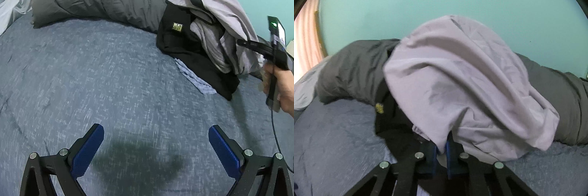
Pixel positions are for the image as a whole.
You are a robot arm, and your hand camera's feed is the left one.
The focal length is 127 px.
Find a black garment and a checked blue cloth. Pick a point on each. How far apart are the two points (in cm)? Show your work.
Black garment: pixel (188, 53), depth ≈ 38.9 cm
Checked blue cloth: pixel (194, 80), depth ≈ 36.4 cm
Difference across the image ≈ 8.8 cm
Depth difference = 38.9 - 36.4 = 2.5 cm
Total distance = √(difference across the image² + depth difference²) = √(8.8² + 2.5²) = 9.1 cm
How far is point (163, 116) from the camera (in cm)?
27.4
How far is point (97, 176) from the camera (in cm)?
16.2
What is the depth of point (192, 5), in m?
0.317
